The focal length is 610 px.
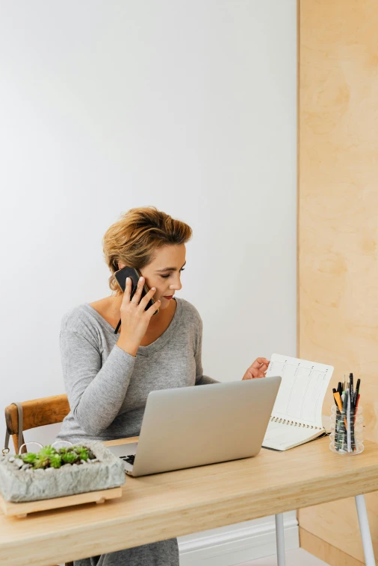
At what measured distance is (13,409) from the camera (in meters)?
1.75

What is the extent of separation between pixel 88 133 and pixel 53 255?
0.44 metres

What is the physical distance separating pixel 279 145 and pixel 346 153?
1.12 feet

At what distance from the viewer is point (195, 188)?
2.32m

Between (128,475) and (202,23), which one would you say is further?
(202,23)

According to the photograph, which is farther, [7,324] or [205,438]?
[7,324]

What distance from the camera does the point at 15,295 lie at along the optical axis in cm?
202

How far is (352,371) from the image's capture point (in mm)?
2205

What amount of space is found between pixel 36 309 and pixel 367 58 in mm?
1414

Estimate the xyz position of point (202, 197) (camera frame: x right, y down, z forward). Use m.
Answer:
(0.05, -0.33, 2.33)

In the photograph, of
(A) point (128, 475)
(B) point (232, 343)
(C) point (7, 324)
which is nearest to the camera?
(A) point (128, 475)

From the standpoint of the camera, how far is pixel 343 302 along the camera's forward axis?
2.24m

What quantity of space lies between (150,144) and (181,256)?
0.68 meters

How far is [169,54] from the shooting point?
225 centimetres

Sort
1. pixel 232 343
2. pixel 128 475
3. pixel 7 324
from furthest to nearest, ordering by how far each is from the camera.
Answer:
pixel 232 343
pixel 7 324
pixel 128 475

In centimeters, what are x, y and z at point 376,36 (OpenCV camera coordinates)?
(63, -83, 205)

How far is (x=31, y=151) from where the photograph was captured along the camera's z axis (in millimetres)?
2028

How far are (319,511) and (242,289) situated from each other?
0.92 metres

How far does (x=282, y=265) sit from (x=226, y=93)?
2.34ft

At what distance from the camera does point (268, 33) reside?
2431mm

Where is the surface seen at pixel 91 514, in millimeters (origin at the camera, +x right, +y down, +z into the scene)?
(-165, 392, 1029)

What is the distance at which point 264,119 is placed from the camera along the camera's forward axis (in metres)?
2.44

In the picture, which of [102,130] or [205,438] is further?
[102,130]
